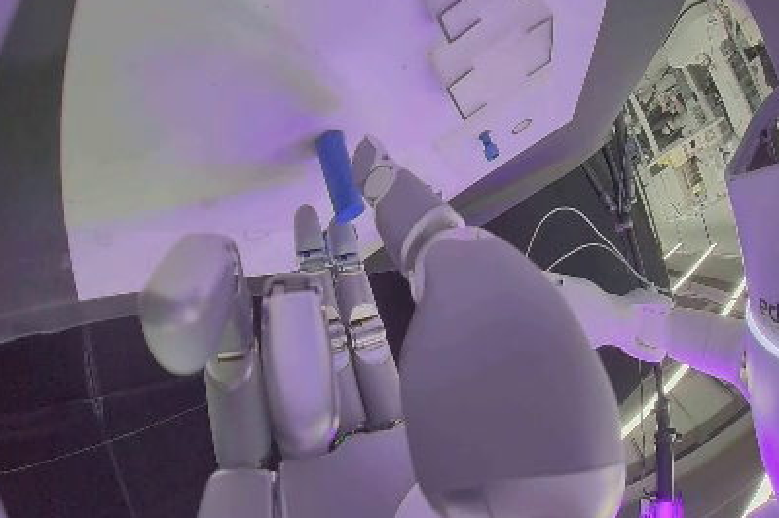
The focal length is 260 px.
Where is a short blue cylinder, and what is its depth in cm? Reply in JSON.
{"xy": [332, 147], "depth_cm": 12.8}
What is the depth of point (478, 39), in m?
0.11
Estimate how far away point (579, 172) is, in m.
0.66
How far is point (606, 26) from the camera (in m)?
0.14
